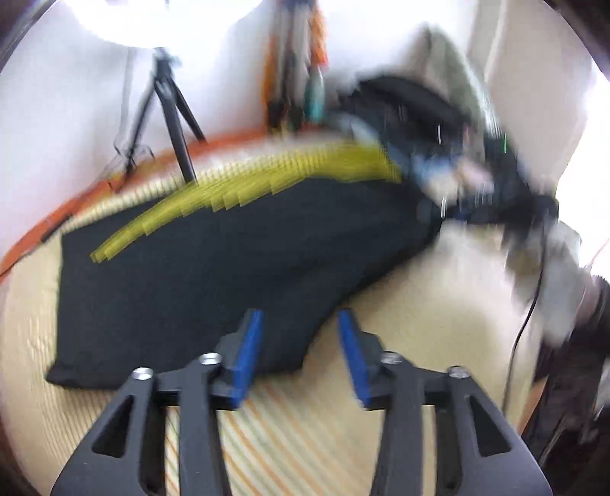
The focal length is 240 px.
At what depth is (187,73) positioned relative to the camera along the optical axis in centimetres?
26.3

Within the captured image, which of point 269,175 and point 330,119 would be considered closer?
point 269,175

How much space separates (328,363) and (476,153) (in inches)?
31.75

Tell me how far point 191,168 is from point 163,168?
0.08 metres

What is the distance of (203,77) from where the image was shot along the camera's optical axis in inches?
11.23

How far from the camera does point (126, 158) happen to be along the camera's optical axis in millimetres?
296

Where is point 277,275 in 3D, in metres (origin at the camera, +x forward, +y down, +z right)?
(0.191, 0.019, -0.020)

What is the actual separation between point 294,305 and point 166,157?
342 millimetres

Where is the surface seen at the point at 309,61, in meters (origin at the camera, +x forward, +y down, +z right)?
(0.311, -0.340, 0.015)

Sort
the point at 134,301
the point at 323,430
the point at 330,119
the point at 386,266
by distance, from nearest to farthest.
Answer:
the point at 323,430, the point at 134,301, the point at 386,266, the point at 330,119

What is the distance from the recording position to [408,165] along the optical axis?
0.35m

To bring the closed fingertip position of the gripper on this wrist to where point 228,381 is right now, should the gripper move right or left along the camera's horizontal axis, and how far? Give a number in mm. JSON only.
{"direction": "left", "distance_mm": 24}

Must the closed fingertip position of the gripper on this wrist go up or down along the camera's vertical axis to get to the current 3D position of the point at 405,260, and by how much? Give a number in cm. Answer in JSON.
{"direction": "up", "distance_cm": 2.6}

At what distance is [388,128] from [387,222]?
0.21m

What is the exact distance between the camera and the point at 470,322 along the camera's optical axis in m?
0.20

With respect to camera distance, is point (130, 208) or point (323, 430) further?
point (130, 208)

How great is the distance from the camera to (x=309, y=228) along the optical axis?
0.23 m

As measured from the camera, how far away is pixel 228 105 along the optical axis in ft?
1.17

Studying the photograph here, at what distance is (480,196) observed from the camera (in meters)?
0.19

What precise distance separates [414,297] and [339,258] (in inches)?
3.47

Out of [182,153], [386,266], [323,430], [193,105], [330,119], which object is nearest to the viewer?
[323,430]

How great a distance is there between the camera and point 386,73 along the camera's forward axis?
1.335ft

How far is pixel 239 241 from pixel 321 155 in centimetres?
19.9

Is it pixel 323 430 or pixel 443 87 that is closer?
pixel 323 430

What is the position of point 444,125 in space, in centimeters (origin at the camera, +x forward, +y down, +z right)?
(29.8, -21.5, 24.2)

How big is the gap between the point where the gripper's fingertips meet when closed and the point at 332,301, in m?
0.06

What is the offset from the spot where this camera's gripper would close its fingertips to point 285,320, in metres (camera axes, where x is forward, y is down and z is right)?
(0.033, 0.014, -0.011)
